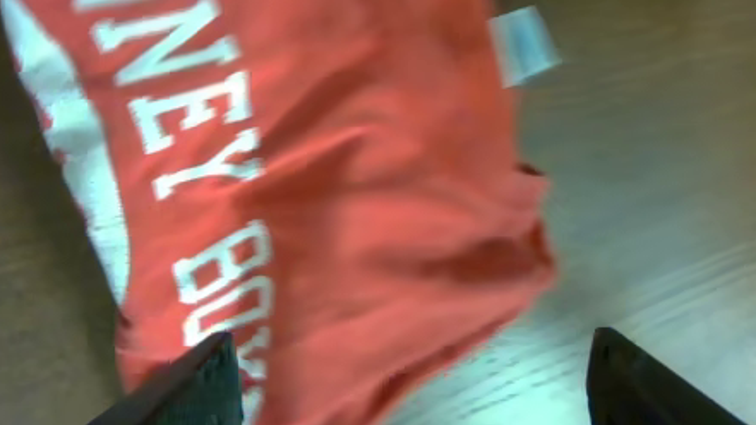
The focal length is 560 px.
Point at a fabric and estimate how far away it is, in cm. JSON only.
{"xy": [247, 9], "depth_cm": 20.9}
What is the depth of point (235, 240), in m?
0.22
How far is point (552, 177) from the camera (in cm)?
33.5
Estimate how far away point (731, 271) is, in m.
0.42
